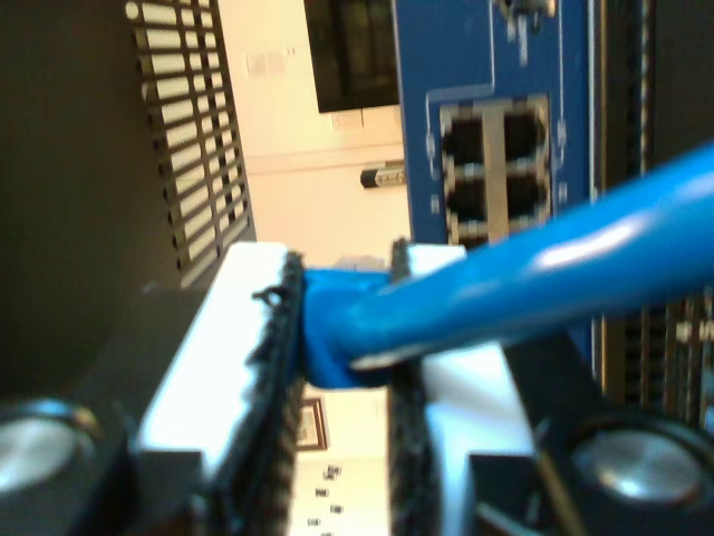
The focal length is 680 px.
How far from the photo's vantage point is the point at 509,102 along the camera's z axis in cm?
16.4

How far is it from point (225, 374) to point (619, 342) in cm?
12.7

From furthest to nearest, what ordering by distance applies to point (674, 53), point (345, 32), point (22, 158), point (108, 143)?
point (345, 32) → point (108, 143) → point (22, 158) → point (674, 53)

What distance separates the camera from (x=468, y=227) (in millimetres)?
174

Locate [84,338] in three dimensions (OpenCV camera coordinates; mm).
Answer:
(-126, 33, 306)

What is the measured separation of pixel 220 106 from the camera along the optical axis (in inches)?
20.88

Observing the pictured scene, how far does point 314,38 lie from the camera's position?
246.4cm

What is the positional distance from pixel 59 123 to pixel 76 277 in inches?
2.67

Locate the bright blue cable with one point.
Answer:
(536, 280)

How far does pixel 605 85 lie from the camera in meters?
0.151

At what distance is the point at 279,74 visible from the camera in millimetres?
2611

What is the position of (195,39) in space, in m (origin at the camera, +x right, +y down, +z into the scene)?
(-0.121, -0.162, 0.489)

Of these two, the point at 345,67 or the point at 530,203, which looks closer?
the point at 530,203

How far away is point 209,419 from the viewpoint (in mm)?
69

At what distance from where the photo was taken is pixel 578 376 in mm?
75

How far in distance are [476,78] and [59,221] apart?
207 millimetres

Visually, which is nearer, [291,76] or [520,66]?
[520,66]

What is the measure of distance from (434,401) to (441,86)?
0.109m
